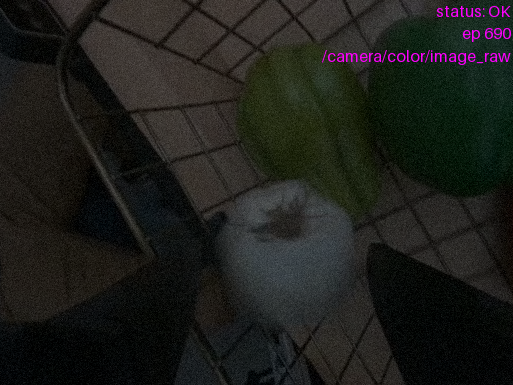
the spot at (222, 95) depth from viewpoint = 25.0 cm.
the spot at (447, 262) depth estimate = 21.0 cm.
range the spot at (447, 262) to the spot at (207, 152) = 17.7 cm.
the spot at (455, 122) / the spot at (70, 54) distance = 15.2 cm.
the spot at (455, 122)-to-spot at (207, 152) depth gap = 13.0 cm.
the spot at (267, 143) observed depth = 18.3 cm.
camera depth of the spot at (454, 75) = 12.4 cm.
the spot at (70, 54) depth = 13.8 cm.
